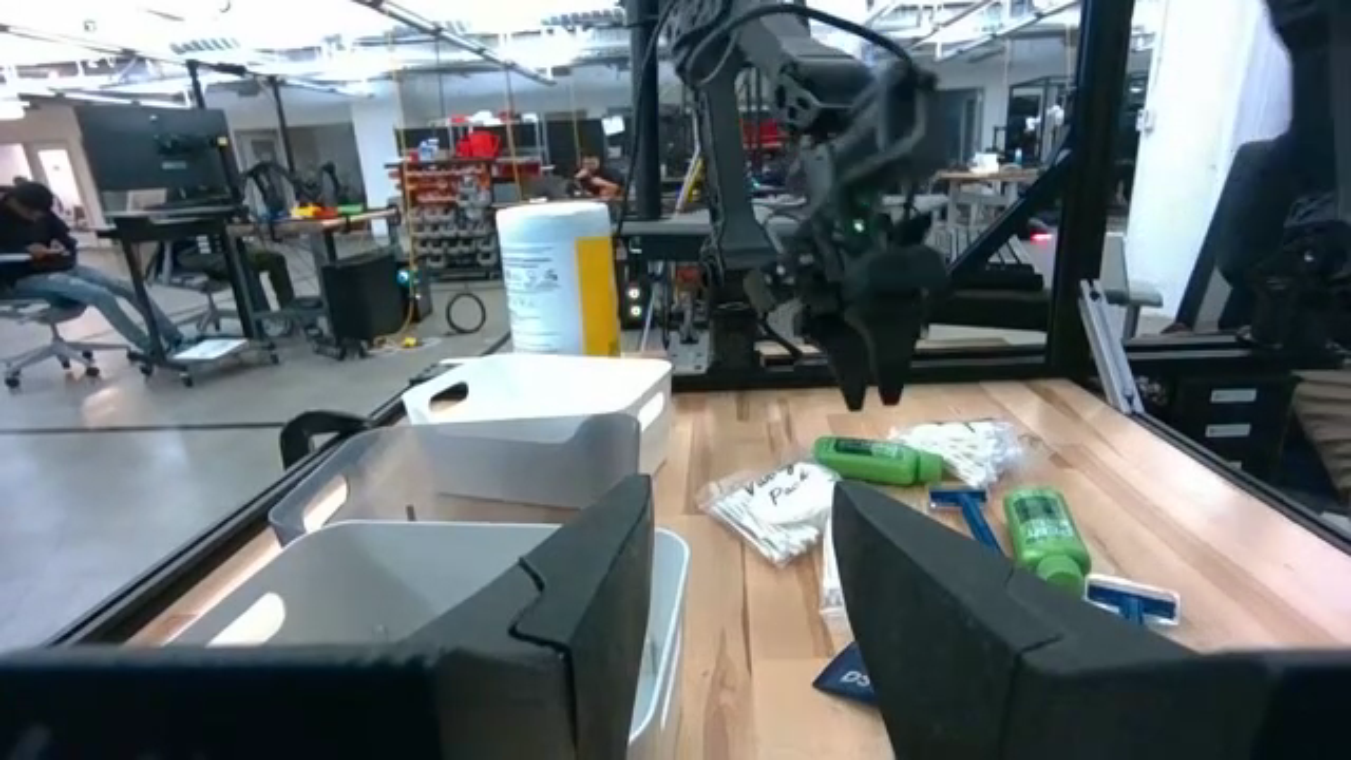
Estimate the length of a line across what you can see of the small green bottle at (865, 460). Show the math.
True size ~ 9.6 cm
Endpoints: (812, 455), (943, 468)
Size in pixels = sqrt((943 - 812)**2 + (468 - 455)**2) = 132 px
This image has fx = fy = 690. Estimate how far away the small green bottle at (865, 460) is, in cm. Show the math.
Distance = focal length * true size / size in pixels = 690 * 9.6 / 132 = 50.2 cm
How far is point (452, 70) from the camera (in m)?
4.062
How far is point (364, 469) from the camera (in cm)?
45.6
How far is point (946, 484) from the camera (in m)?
0.507
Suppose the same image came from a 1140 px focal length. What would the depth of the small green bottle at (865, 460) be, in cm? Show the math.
Distance = focal length * true size / size in pixels = 1140 * 9.6 / 132 = 82.9 cm
